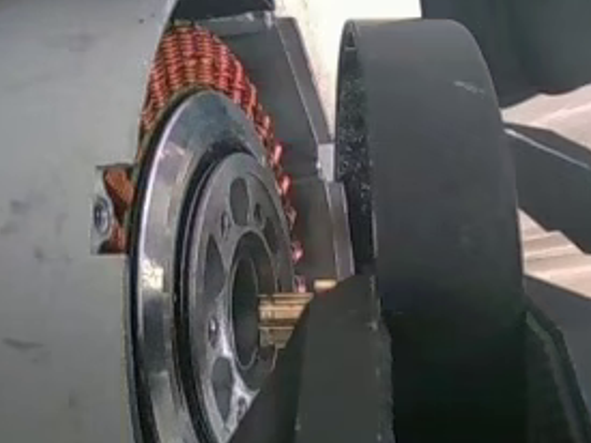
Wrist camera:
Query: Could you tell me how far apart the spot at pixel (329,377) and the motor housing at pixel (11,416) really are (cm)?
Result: 3.5
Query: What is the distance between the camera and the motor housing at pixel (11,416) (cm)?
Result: 8.6
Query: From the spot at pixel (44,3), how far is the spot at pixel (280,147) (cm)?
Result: 6.7
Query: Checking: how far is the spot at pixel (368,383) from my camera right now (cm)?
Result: 6.9
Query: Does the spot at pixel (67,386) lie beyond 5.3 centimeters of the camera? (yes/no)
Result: Yes
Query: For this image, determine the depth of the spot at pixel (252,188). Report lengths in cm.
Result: 12.6
